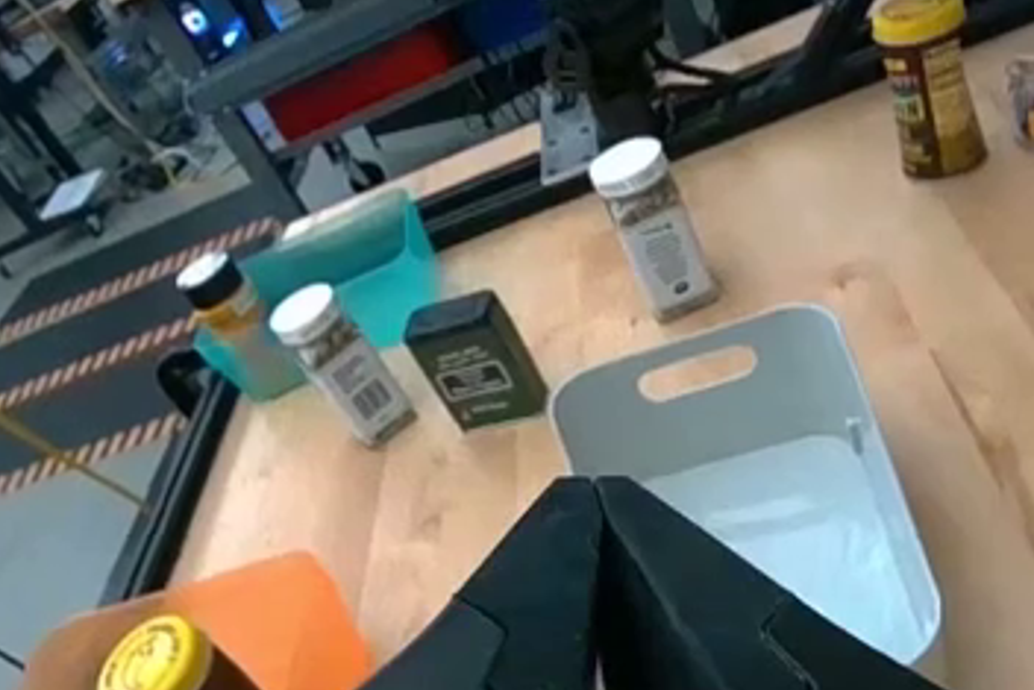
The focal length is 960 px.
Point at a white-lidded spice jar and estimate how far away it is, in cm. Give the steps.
Position in the image: (633, 183)
Opposite edges: (619, 145), (685, 312)
Size in the image = sqrt((685 - 619)**2 + (312 - 145)**2) = 180 px
Actual size ~ 11.2 cm
Depth = focal length * actual size / size in the image = 960 * 11.2 / 180 = 59.7 cm
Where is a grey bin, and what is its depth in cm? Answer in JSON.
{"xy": [759, 450], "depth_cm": 48.6}
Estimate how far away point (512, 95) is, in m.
2.888
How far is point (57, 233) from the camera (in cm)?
444.0
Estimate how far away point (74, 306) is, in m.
3.604
